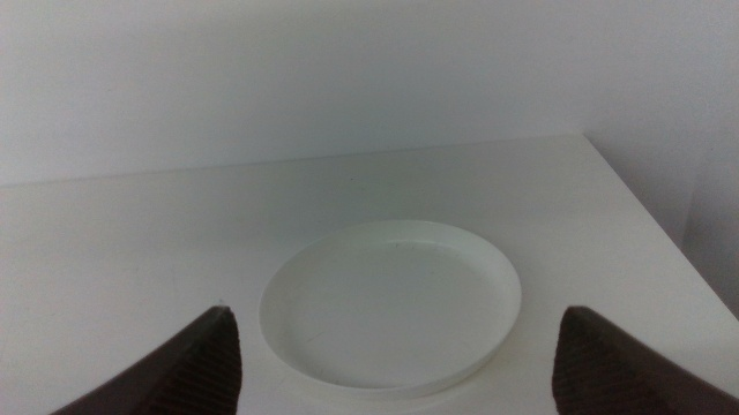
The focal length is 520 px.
Checking: how far is the white bowl located at 390,302 from my camera right now? Answer in centimetres.
38.2
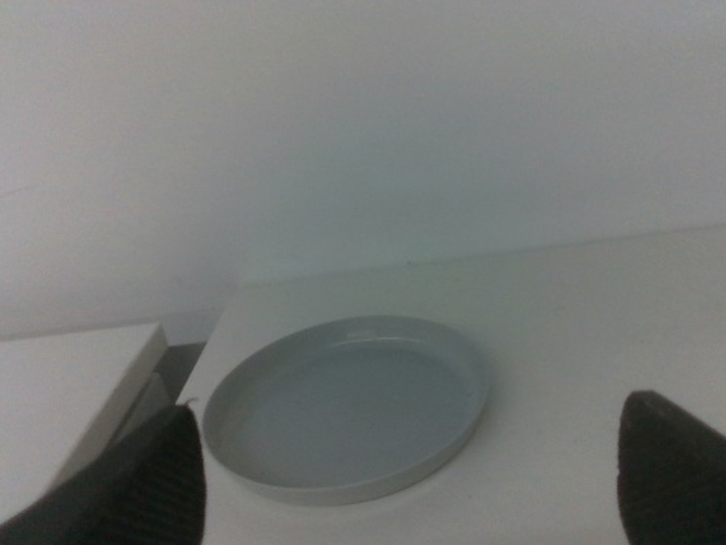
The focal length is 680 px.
Checking: how far is the grey-blue bowl located at 345,401 from my camera right now? Answer in centimetres.
48.5
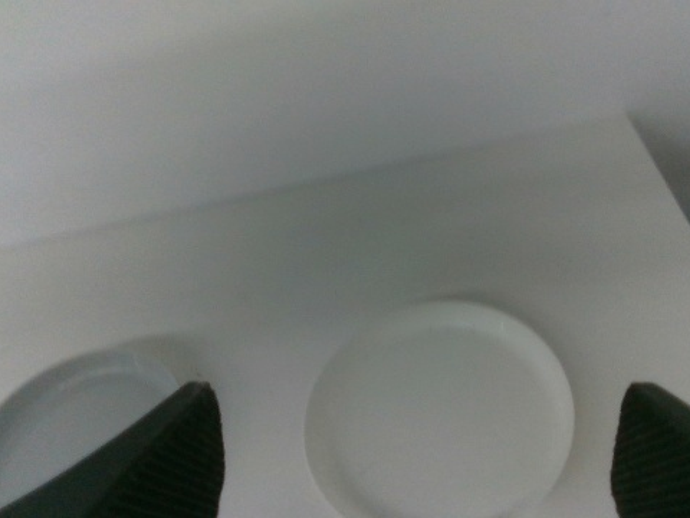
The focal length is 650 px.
Checking: how far is the spot at pixel 75,366 from my camera right now? Answer in centimetres.
56.7
